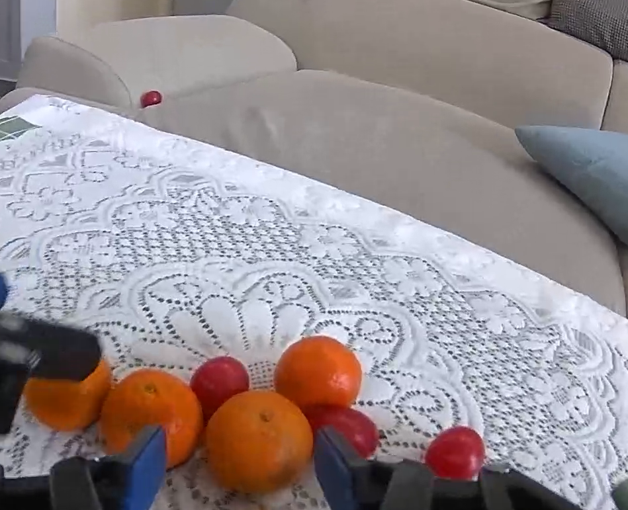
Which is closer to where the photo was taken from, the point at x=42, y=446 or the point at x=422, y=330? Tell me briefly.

It's the point at x=42, y=446.

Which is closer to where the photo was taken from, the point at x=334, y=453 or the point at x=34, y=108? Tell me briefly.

It's the point at x=334, y=453.

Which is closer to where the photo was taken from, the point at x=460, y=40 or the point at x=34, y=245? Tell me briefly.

It's the point at x=34, y=245.

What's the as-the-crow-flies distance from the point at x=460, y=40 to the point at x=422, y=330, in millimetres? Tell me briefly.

About 966 millimetres.

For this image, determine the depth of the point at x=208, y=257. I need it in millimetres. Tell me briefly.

Maybe 361 millimetres.

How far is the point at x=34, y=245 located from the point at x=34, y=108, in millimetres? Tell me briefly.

Just about 377 millimetres.

